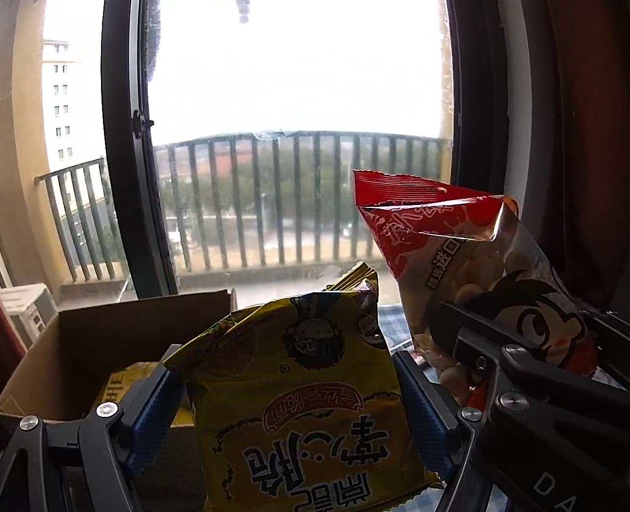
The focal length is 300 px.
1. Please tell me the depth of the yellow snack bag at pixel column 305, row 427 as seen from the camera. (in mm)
80
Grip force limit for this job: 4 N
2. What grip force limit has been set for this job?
4 N
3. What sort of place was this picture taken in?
It was taken indoors beside a large window that looks out past a railing.
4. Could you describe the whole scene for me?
A black gripper holds a yellow snack bag with its printing upside down, in front of a bright window with a railing outside. To the right is a red and clear bag with pale round pieces inside and a cartoon face on it. On the left is an open cardboard box with something yellow in it.
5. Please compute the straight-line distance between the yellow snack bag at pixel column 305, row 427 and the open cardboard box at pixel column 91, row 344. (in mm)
366
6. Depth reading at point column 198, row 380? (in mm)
83
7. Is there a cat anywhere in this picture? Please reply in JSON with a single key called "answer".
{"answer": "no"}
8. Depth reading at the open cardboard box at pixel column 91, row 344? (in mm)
298
